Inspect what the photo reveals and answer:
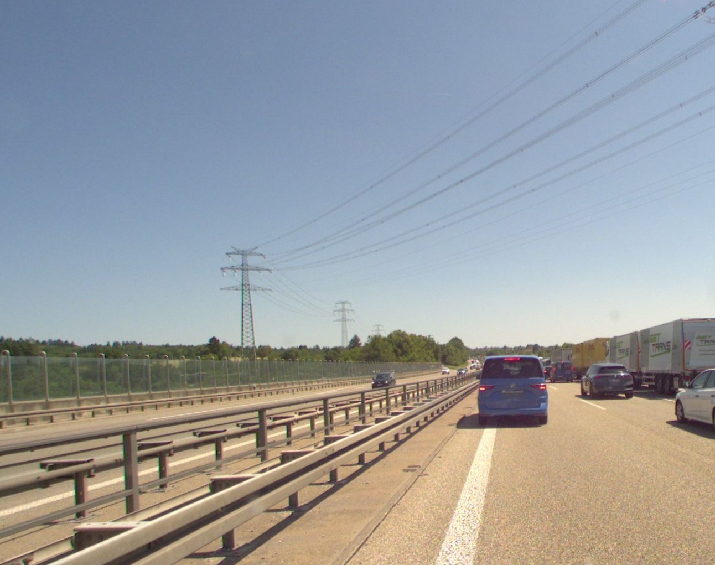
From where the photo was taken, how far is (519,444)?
9.91m

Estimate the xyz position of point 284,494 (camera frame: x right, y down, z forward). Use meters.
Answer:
(-0.57, 1.73, 4.57)

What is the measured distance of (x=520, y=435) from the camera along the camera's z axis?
11.2 m

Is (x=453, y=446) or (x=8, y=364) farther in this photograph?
(x=8, y=364)

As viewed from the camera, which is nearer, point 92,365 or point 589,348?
point 92,365

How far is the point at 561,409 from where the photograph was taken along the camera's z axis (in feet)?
58.9

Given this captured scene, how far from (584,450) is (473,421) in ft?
20.5

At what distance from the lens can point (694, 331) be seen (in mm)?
21509

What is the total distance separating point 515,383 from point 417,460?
5.62 m

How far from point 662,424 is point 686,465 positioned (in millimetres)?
6041

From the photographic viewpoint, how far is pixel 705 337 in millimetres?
21373

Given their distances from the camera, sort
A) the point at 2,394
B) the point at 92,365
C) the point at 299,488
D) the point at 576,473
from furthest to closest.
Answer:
the point at 92,365 > the point at 2,394 > the point at 576,473 > the point at 299,488

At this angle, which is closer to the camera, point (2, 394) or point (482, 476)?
point (482, 476)

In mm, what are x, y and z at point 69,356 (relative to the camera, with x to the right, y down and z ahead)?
(-15043, 4329, 34533)

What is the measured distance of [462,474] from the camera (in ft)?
24.0

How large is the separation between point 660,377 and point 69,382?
106ft

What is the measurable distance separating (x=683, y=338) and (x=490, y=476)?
19.1 meters

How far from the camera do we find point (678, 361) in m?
22.0

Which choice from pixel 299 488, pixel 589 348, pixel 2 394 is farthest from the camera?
pixel 589 348

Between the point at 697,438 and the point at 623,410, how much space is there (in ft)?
24.2

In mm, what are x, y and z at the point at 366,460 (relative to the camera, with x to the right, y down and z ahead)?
(173, 2738, 8388)

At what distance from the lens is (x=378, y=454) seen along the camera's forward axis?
361 inches

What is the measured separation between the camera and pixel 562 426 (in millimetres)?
12625
